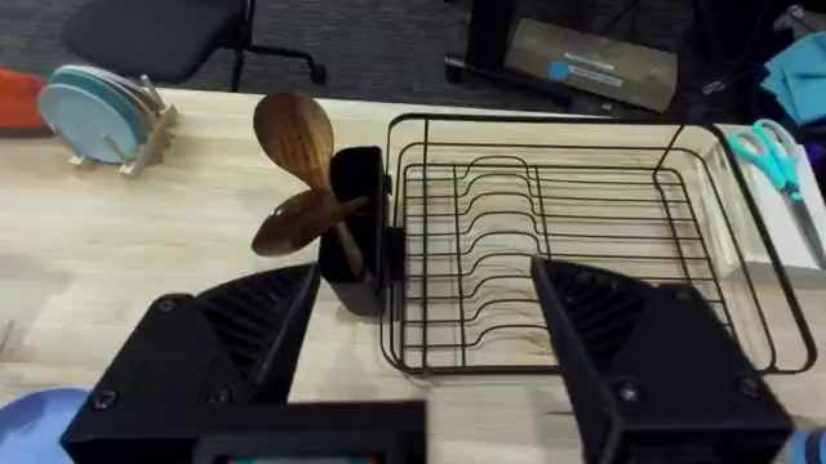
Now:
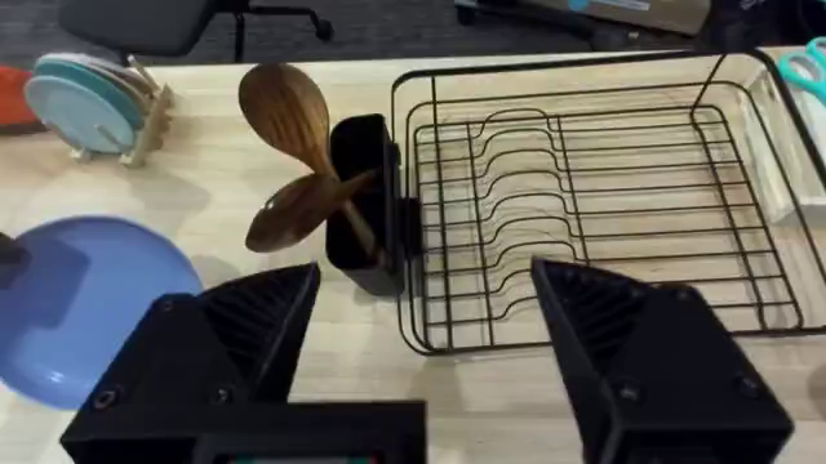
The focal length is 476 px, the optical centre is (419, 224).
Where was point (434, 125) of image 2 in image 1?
[423, 164]
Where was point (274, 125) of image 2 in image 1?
[282, 146]
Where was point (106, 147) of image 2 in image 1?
[108, 157]
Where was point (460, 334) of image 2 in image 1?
[434, 358]
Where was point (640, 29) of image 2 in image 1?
[613, 101]
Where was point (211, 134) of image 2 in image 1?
[208, 154]
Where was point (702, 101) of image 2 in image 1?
[664, 164]
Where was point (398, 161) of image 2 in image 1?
[389, 192]
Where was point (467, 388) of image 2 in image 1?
[439, 411]
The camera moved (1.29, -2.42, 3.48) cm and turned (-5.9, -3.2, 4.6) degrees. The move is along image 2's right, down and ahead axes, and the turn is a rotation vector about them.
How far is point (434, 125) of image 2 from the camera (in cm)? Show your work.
Same point in image 1: (423, 164)
Lens distortion: small
Corrected for the turn = (423, 164) rotated by (5.9, 3.2, -4.6) degrees = (443, 112)
Shift in y = 112 − 125 = -13 px
Pixels from centre = 112 − 224 = -112 px
Depth = (focal length × move down − pixels from centre × move ahead) / shift = (476 × (-2.42) − (-112) × 3.48) / (-13) = (-1151.92 − (-389.76)) / (-13) = -762.16 / (-13) = 58.6 cm
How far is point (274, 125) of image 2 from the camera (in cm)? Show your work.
Same point in image 1: (282, 146)
Lens distortion: small
Corrected for the turn = (282, 146) rotated by (5.9, 3.2, -4.6) degrees = (300, 107)
Shift in x = 300 − 274 = 26 px
Pixels from centre = 300 − 419 = -119 px
Depth = (focal length × move right − pixels from centre × move ahead) / shift = (476 × 1.29 − (-119) × 3.48) / 26 = (614.04 − (-414.12)) / 26 = 1028.16 / 26 = 39.5 cm
